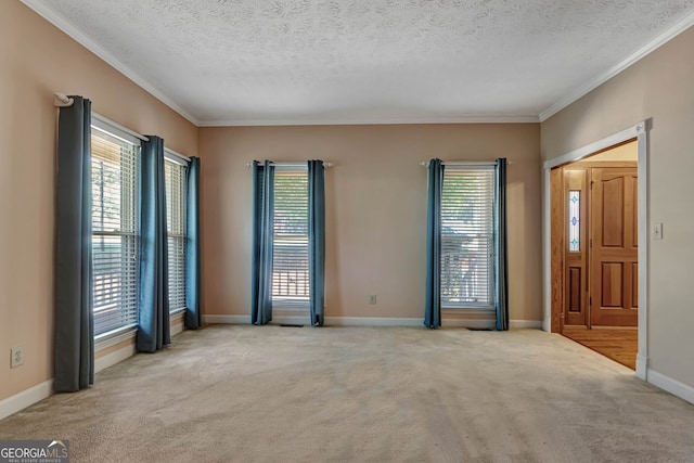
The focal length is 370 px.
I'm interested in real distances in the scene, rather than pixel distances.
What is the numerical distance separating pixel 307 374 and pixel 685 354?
2.84 meters

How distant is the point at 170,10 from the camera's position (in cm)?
262

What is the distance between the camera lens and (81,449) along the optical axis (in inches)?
79.4

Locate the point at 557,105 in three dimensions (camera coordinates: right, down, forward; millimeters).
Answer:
(2475, -1476, 4359)

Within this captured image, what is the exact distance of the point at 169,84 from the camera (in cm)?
390

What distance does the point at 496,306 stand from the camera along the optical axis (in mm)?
4809

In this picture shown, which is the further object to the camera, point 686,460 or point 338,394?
point 338,394

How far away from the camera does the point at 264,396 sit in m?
2.72

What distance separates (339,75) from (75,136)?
229 centimetres

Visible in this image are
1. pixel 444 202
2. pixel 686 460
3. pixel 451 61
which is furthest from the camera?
pixel 444 202

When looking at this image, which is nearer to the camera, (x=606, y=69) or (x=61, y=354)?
(x=61, y=354)

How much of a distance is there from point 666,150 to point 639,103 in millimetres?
533

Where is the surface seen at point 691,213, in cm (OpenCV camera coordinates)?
(247, -13, 266)

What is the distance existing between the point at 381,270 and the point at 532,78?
9.16 ft

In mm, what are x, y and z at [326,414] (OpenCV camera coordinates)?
(-131, 1200, 2434)

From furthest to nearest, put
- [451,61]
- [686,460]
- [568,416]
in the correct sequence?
[451,61] → [568,416] → [686,460]

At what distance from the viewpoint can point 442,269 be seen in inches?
194

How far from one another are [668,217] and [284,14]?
3261 millimetres

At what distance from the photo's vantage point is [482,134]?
16.2 feet

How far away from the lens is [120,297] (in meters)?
3.54

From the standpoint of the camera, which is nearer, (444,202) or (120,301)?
(120,301)

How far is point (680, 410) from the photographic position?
8.27 feet

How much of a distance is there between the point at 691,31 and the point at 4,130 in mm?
4710
